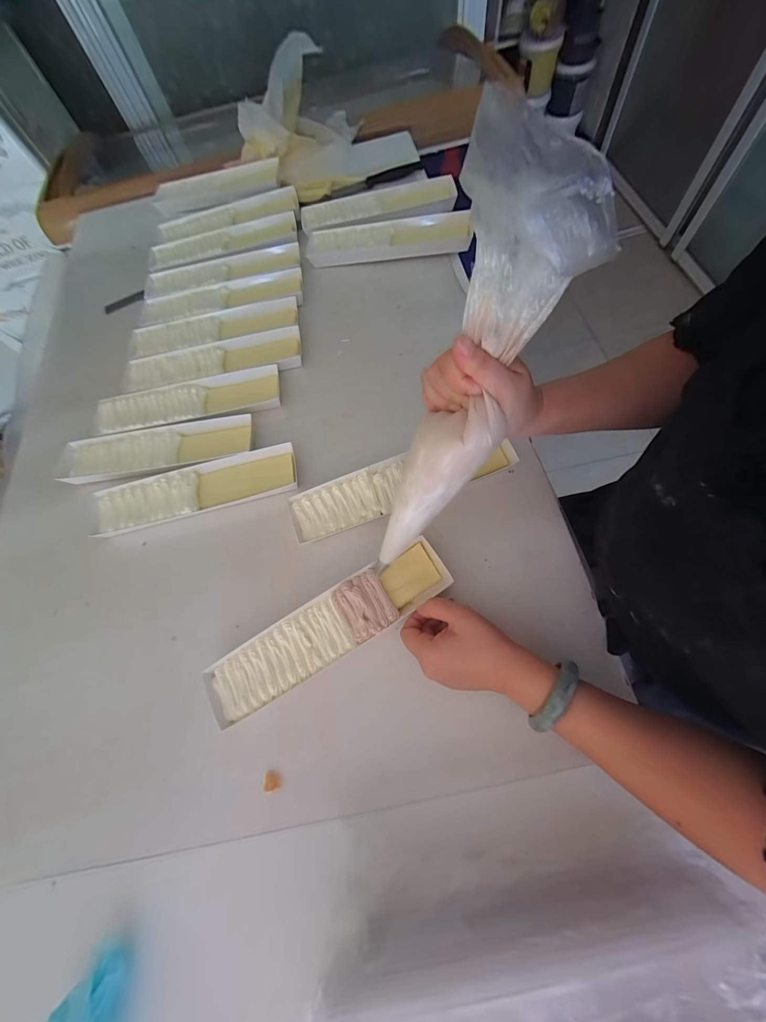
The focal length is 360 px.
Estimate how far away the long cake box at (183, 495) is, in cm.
50.1
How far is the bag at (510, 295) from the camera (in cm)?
29.5
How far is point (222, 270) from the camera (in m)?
0.655
